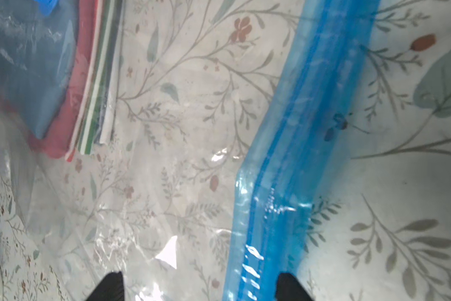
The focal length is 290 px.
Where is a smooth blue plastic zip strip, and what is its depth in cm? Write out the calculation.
Pixel: (289, 128)
Endpoints: (265, 116), (333, 137)
Apparent size = sqrt((333 - 265)^2 + (137 - 116)^2) = 71 px
Actual size: about 3.7 cm
Depth = focal length * actual size / apparent size = 290 * 3.7 / 71 = 15.1 cm
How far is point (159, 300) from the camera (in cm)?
22.4
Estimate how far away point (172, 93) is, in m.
0.224
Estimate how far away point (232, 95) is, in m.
0.185
